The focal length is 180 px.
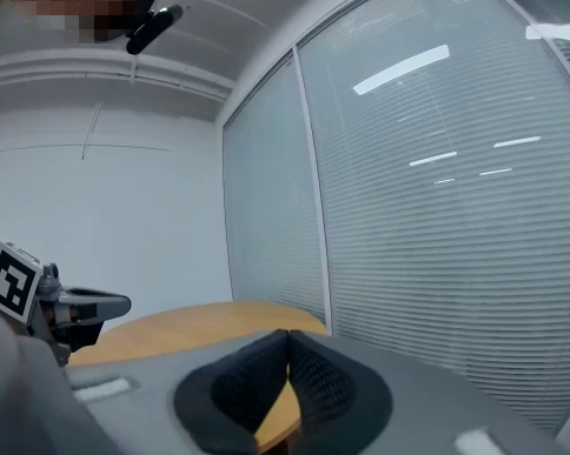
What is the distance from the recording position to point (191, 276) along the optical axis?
1463 millimetres

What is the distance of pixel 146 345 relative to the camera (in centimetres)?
47.5

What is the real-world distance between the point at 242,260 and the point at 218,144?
130.4cm

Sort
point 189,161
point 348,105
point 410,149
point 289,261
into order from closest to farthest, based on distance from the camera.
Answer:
point 410,149 → point 348,105 → point 289,261 → point 189,161

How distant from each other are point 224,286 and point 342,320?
47.69 inches

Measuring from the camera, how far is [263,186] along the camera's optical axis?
1183mm

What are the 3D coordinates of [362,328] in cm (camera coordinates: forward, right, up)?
(63.5, 32.2, -41.9)

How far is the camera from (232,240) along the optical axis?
1539 mm

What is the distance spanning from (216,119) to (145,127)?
804mm

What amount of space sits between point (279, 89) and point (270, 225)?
3.098 feet

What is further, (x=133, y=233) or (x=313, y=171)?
(x=133, y=233)

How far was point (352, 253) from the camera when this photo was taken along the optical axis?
69.1 cm

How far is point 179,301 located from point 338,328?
136.0 centimetres

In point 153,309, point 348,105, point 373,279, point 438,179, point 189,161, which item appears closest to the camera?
point 438,179

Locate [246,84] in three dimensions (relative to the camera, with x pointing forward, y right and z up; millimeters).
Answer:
(1425, -363, 1355)

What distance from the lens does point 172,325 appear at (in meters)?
0.675

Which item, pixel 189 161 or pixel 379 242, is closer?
pixel 379 242

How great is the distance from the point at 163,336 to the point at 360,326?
811 millimetres

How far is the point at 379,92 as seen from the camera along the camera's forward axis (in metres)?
0.584

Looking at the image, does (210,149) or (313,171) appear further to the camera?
(210,149)

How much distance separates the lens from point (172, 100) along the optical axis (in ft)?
5.571

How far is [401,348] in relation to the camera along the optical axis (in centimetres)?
50.5

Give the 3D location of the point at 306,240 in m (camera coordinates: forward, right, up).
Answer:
(0.882, 0.109, -0.064)
